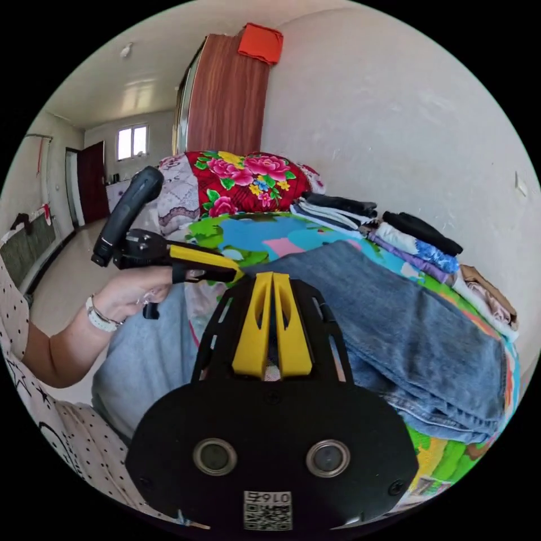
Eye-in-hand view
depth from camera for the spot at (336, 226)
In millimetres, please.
725 millimetres

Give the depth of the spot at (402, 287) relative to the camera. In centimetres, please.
31.7 centimetres

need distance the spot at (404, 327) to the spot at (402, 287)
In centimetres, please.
14.5 centimetres

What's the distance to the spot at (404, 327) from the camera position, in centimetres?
22.0 centimetres

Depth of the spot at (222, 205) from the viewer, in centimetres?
65.0 centimetres

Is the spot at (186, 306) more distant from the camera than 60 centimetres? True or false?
false

